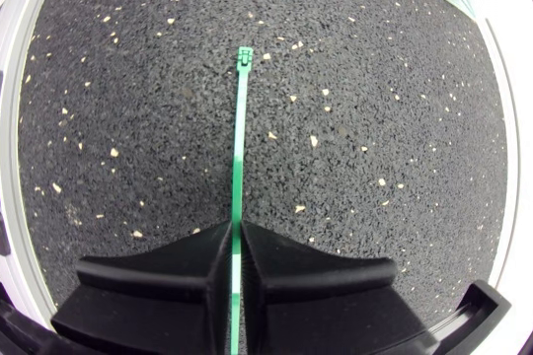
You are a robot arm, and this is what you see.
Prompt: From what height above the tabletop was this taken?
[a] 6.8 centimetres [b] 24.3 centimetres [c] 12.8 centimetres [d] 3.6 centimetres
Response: c

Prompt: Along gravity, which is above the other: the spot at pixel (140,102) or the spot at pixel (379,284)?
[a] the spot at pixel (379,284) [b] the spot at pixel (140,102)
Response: a

